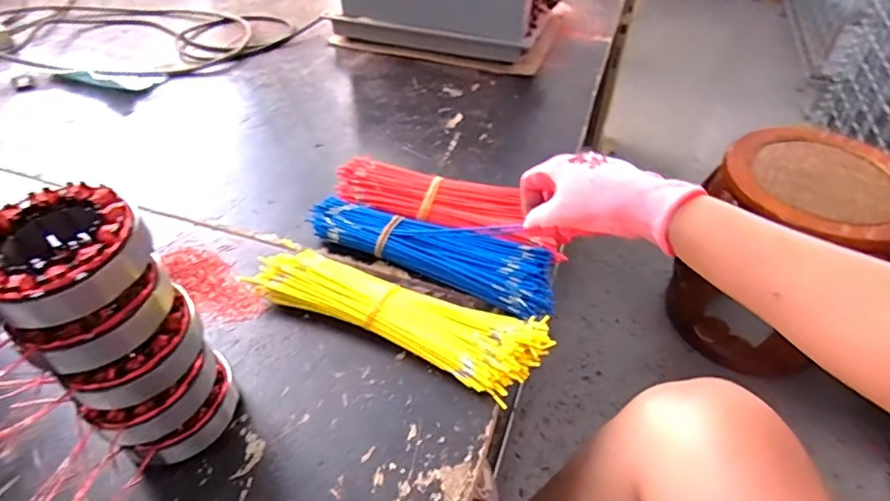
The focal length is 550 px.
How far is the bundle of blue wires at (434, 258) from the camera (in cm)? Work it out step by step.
Edges: (307, 218), (553, 291)
Actual span ≈ 25.5 cm
Span in the image = √((553 - 307)² + (291 - 218)²) = 257 px
Distance = focal length · actual span / span in the image = 550 · 25.5 / 257 = 54.6 cm
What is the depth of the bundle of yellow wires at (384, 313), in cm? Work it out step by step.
Edges: (241, 279), (542, 363)
Actual span ≈ 27.8 cm
Span in the image = √((542 - 241)² + (363 - 279)²) = 313 px
Distance = focal length · actual span / span in the image = 550 · 27.8 / 313 = 48.8 cm
